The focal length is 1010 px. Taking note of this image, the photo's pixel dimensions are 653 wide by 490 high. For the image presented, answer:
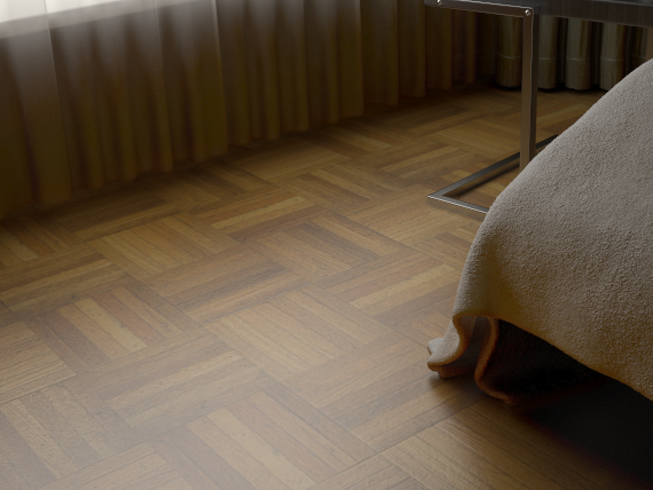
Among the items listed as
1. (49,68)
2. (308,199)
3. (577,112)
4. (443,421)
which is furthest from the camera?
(577,112)

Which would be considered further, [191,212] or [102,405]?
[191,212]

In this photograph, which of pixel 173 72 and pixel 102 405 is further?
pixel 173 72

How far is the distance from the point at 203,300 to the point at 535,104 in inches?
31.5

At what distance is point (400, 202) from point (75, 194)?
33.2 inches

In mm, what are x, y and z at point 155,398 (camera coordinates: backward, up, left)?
(-1702, -259, 289)

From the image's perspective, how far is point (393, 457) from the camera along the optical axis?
153 cm

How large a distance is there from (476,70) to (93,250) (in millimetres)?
1460

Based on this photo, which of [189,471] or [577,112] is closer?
[189,471]

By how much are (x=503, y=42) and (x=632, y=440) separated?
72.9 inches

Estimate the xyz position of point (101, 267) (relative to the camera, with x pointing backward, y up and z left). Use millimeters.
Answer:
(-2179, -48, 489)

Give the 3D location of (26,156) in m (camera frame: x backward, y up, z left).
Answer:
(-2.39, 0.21, 0.72)

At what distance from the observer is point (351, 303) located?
1.98 meters

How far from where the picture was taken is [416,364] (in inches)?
69.5

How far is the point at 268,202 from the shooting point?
2473mm

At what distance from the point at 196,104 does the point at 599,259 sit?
1.45m

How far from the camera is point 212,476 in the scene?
1507mm

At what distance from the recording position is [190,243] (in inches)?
89.5

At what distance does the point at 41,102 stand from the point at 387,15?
3.51 ft

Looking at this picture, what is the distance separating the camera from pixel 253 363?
5.88ft

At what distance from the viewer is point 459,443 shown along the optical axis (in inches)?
61.2

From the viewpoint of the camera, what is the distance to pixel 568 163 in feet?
4.90

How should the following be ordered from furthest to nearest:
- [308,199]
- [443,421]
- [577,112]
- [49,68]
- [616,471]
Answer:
[577,112]
[308,199]
[49,68]
[443,421]
[616,471]
